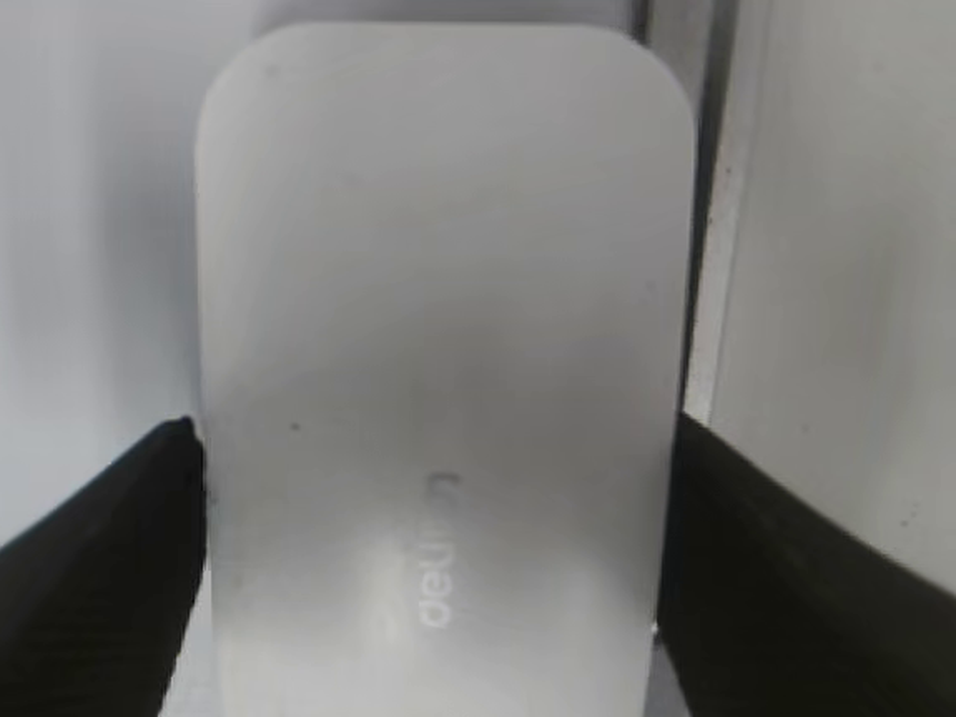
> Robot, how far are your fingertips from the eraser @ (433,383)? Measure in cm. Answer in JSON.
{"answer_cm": 2.3}
